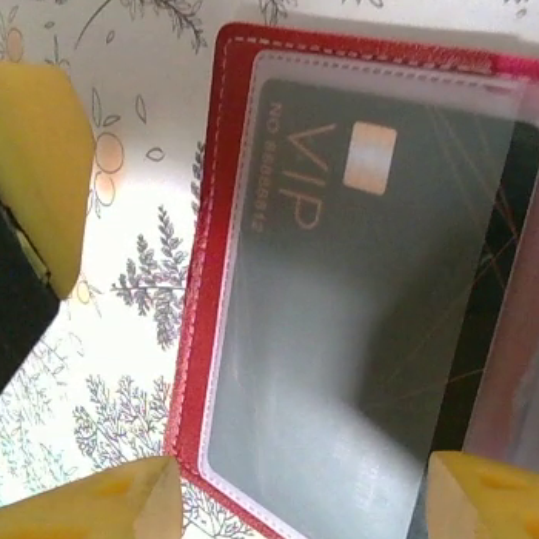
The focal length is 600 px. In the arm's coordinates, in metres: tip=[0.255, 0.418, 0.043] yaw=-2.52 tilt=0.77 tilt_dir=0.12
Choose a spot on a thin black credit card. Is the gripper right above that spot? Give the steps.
Thin black credit card: at (370, 330)
Where the gripper would land: (390, 430)
Gap right in the image ≈ -0.004 m
Gap up in the image ≈ 0.019 m
Image right, in the arm's axes = (cos(yaw), sin(yaw)) = (cos(-2.52), sin(-2.52)) = (-0.813, -0.582)
Image up, in the arm's axes = (-sin(yaw), cos(yaw)) = (0.582, -0.813)
Move = gap right × image right + gap up × image up = -0.004 × (-0.813, -0.582) + 0.019 × (0.582, -0.813) = (0.014, -0.013) m
Goal = tip + move = (0.255, 0.418) + (0.014, -0.013) = (0.269, 0.405) m
Length of the move = √(0.014² + (-0.013)²) = 0.019 m
Lined up (within 0.02 m)? 0.019 < 0.02, so yes
